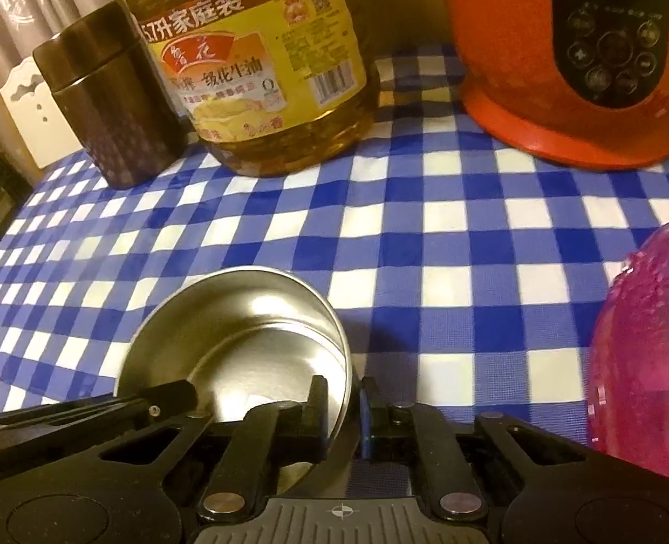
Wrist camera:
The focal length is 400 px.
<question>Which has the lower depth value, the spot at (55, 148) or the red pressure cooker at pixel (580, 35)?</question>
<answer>The red pressure cooker at pixel (580, 35)</answer>
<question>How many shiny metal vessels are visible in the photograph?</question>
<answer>One metal vessel.</answer>
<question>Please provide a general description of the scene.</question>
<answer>The photograph shows a cloth-covered table viewed from above a black gripper, whose jaws are positioned at the rim of a silver metal vessel. Behind it stand a dark cylindrical container, a bottle of yellowish liquid and an orange-red appliance. A translucent pink object is partly visible at the right edge.</answer>
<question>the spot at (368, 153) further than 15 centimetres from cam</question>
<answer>Yes</answer>
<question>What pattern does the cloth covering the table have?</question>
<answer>A blue and white checked pattern.</answer>
